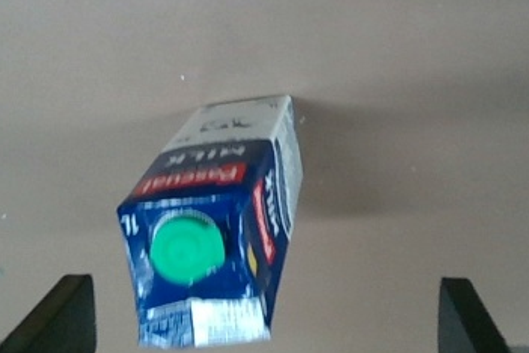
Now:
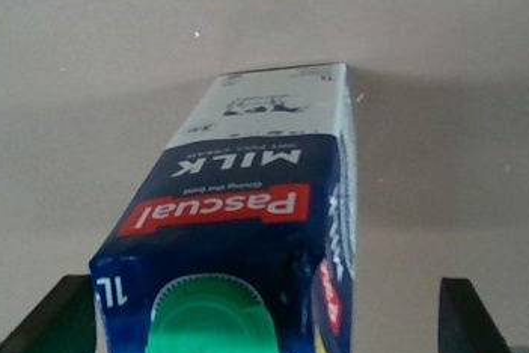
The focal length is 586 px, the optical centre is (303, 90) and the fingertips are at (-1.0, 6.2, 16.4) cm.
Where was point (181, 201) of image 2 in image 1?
[169, 176]
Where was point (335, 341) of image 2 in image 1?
[267, 265]
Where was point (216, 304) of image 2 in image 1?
[189, 229]
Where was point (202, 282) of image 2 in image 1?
[182, 217]
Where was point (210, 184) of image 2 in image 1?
[187, 168]
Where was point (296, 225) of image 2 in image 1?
[236, 186]
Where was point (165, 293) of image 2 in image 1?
[160, 224]
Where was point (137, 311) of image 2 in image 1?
[145, 235]
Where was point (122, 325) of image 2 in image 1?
[136, 243]
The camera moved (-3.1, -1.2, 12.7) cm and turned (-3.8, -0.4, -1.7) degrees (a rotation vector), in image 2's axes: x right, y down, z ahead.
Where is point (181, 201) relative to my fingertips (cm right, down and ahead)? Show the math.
Match in image 1: (169, 176)
Lens distortion: small
Corrected for the turn = (169, 176) rotated by (3.8, 0.4, 1.7) degrees = (172, 133)
Shift in y = 133 − 201 = -68 px
Pixels from centre = 133 − 90 = 43 px
Depth = (focal length × move down − pixels from centre × move ahead) ÷ shift = (586 × (-1.2) − 43 × 12.7) ÷ (-68) = (-703.2 − 546.1) ÷ (-68) = -1249.3 ÷ (-68) = 18.4 cm
Right of the camera = (x − centre x) × depth ÷ focal length = (181 − 303) × 18.4 ÷ 586 = -3.8 cm
Down from the camera = (y − centre y) × depth ÷ focal length = (201 − 90) × 18.4 ÷ 586 = 3.5 cm
From the fingertips = (right, down, depth) − fingertips = (-3.8, 3.5, 18.4) − (-1.0, 6.2, 16.4) = (-2.8, -2.7, 2.0) cm
Between the fingers? no
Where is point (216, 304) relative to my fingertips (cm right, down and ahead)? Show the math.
Match in image 1: (189, 229)
Lens distortion: small
Corrected for the turn = (189, 229) rotated by (3.8, 0.4, 1.7) degrees = (191, 185)
Shift in y = 185 − 304 = -119 px
Pixels from centre = 185 − 90 = 95 px
Depth = (focal length × move down − pixels from centre × move ahead) ÷ shift = (586 × (-1.2) − 95 × 12.7) ÷ (-119) = (-703.2 − 1206.5) ÷ (-119) = -1909.7 ÷ (-119) = 16.0 cm
Right of the camera = (x − centre x) × depth ÷ focal length = (216 − 303) × 16.0 ÷ 586 = -2.4 cm
Down from the camera = (y − centre y) × depth ÷ focal length = (304 − 90) × 16.0 ÷ 586 = 5.8 cm
From the fingertips = (right, down, depth) − fingertips = (-2.4, 5.8, 16.0) − (-1.0, 6.2, 16.4) = (-1.4, -0.4, -0.4) cm
Between the fingers? yes
